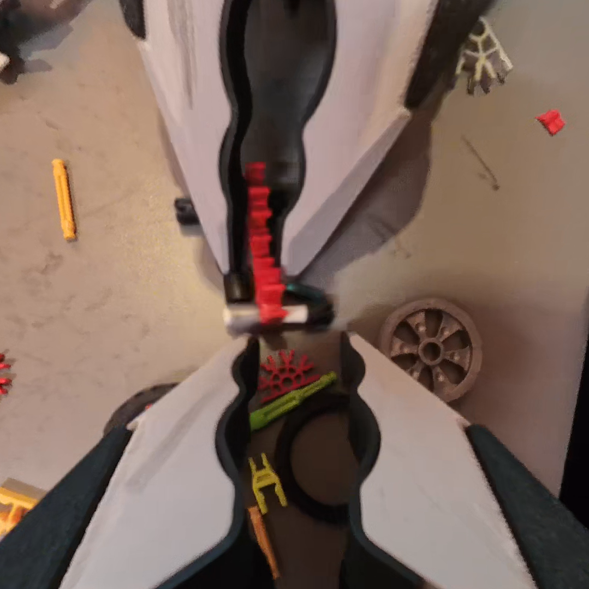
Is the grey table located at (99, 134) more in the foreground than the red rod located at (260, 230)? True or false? False
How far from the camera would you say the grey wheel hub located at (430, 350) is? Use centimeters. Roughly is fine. 16 centimeters
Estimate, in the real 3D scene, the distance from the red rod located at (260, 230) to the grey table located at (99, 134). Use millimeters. 70 millimeters
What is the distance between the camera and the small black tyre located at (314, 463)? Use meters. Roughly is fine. 0.15 meters
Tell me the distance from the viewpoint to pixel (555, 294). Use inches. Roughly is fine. 7 inches
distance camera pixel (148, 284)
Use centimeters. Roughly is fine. 16 centimeters
